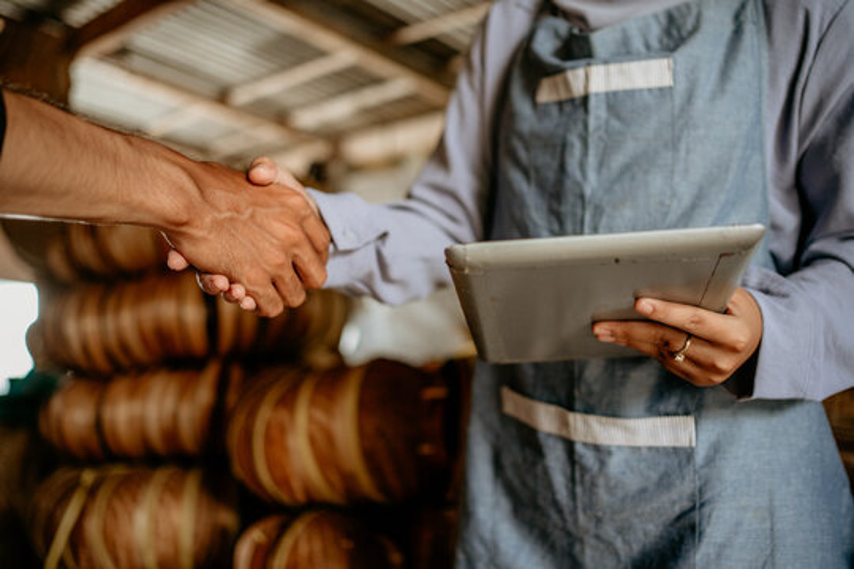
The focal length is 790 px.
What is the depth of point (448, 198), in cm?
96.0
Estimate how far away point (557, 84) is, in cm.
82.5
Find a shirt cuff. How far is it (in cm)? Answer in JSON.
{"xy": [778, 342], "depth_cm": 68.0}
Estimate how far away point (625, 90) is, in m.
0.783
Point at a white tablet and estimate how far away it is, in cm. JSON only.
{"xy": [587, 285], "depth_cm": 61.2}
